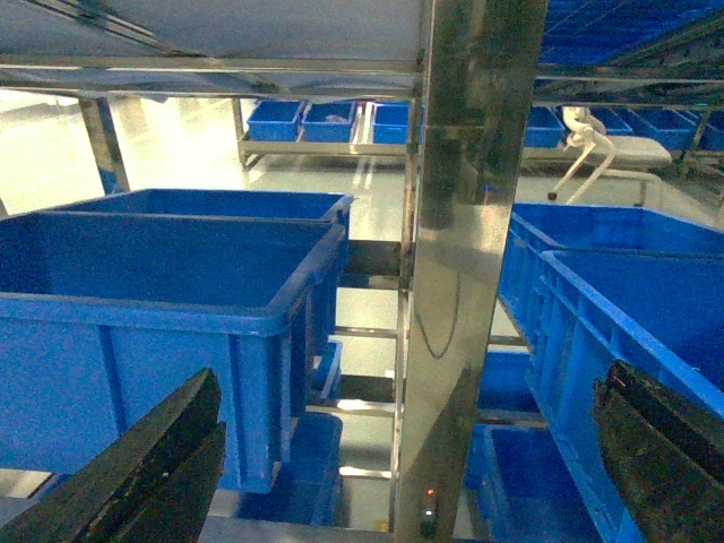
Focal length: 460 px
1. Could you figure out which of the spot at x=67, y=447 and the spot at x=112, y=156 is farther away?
The spot at x=112, y=156 is the more distant one.
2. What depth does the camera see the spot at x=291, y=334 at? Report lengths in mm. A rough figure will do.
404 millimetres from the camera.
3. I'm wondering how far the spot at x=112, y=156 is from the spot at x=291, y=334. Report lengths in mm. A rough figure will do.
I'd say 795 millimetres.
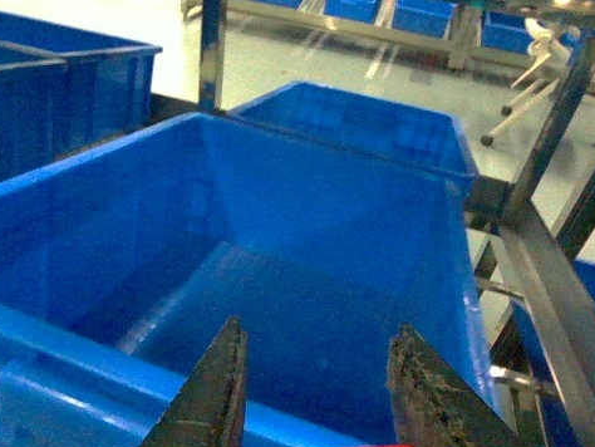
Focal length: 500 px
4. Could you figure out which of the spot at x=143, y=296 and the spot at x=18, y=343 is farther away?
The spot at x=143, y=296 is the more distant one.
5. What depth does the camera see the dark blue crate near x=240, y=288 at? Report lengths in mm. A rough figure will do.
579 millimetres from the camera.
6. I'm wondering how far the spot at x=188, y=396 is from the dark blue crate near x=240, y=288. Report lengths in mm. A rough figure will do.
I'd say 509 millimetres.
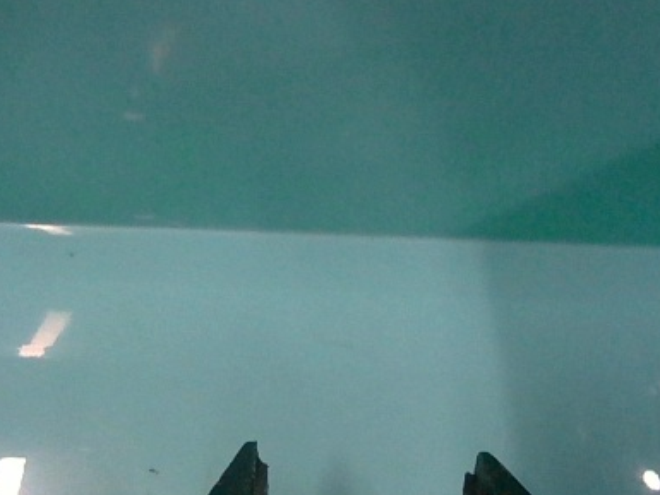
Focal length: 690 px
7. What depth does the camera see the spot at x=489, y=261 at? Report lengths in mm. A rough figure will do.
156 millimetres from the camera.
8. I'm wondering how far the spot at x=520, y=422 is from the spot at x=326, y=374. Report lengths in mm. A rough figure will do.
I'd say 40 millimetres.
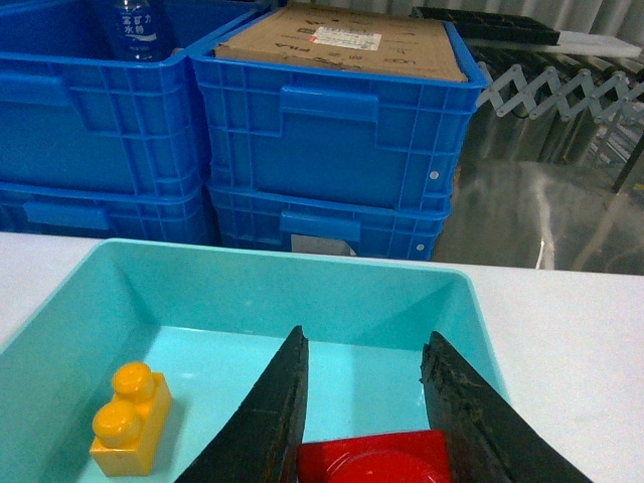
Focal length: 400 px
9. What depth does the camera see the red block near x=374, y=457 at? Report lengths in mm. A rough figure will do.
72 millimetres from the camera.
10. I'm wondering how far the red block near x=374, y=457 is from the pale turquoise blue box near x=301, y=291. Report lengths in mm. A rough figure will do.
I'd say 289 millimetres.
